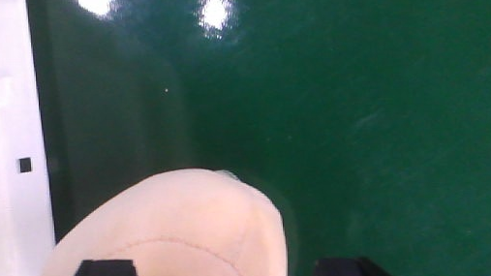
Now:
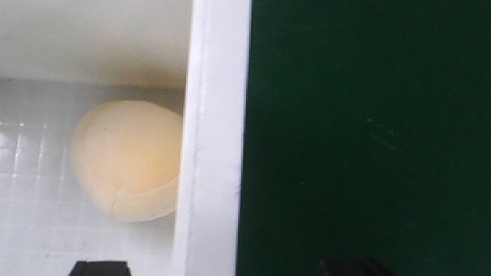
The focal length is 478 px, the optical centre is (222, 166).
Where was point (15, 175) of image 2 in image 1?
out of view
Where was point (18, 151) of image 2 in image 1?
out of view
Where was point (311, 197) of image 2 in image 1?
[199, 104]
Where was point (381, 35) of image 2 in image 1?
out of view
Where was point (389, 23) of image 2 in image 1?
out of view
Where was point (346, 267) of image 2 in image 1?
on the gripper
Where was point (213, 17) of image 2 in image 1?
out of view
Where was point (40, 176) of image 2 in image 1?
out of view
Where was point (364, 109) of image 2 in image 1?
out of view
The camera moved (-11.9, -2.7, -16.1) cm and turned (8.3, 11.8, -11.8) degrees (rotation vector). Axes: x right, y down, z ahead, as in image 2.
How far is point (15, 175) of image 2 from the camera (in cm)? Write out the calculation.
Same point in image 1: out of view, so can't triangulate
Depth ~ 35.8 cm
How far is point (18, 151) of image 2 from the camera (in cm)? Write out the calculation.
Same point in image 1: out of view, so can't triangulate
Depth ~ 36.1 cm
